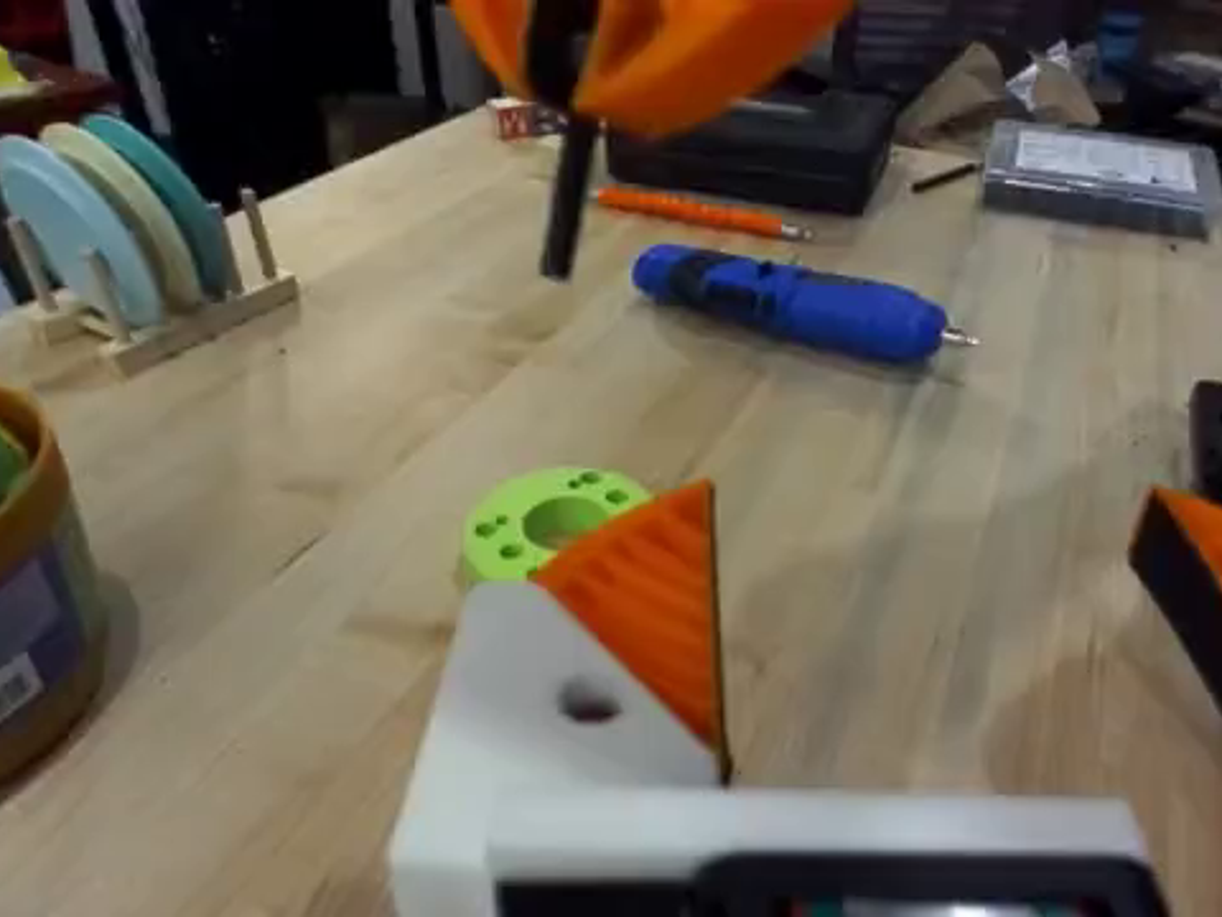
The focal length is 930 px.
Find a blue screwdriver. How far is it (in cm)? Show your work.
Position in the image: (869, 319)
Endpoints: (632, 272), (979, 342)
Span in the image = √((979 - 632)² + (342 - 272)²) = 354 px
Physical span ≈ 23.0 cm
Depth = focal length × physical span / span in the image = 930 × 23.0 / 354 = 60.4 cm
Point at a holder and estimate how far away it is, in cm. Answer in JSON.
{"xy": [136, 347], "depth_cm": 52.3}
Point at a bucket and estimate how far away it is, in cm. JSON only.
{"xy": [3, 612], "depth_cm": 28.4}
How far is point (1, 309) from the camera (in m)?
1.32
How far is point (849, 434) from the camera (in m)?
0.51
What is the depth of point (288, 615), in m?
0.38
